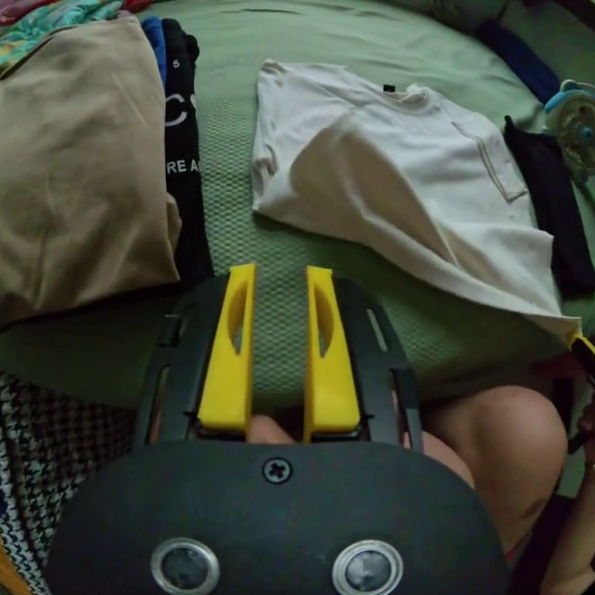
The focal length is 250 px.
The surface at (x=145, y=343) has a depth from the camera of 28.1 cm.
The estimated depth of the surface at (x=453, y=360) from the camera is 32.4 cm.
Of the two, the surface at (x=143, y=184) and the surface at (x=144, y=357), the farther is the surface at (x=144, y=357).
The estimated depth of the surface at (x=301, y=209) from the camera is 30.3 cm.
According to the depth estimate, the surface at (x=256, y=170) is 32.2 cm from the camera.
